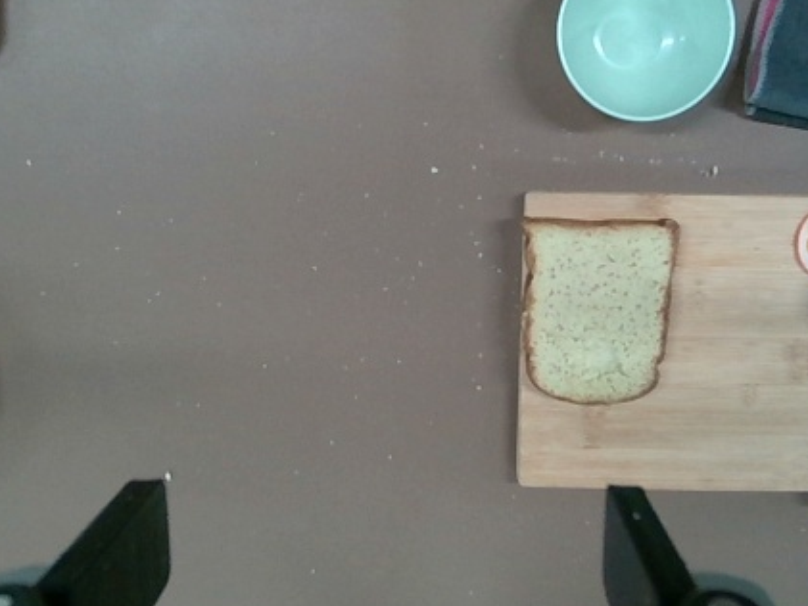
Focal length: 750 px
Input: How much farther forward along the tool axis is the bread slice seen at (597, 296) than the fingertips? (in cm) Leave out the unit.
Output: 39
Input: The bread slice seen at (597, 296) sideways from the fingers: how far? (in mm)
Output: right by 130
